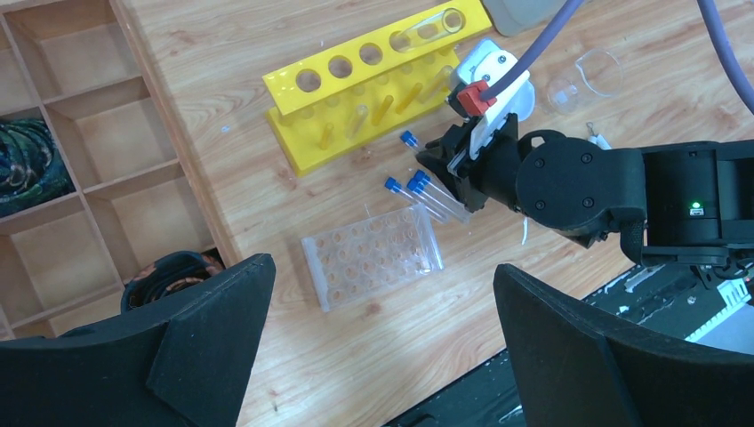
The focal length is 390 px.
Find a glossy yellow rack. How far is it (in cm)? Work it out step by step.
Pixel: (336, 119)
Opposite edges: (274, 130), (489, 22)
Span in the image = √((489 − 274)² + (130 − 22)²) = 241 px
Real span ≈ 24.3 cm
Distance from the camera = focal length × real span / span in the image = 390 × 24.3 / 241 = 39.3 cm
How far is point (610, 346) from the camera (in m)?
0.073
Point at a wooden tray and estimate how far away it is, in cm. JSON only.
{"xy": [79, 242], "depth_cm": 35.7}
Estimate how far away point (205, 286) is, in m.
0.108
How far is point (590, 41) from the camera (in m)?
0.523
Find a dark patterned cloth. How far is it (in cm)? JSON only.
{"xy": [35, 180], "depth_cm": 30.9}
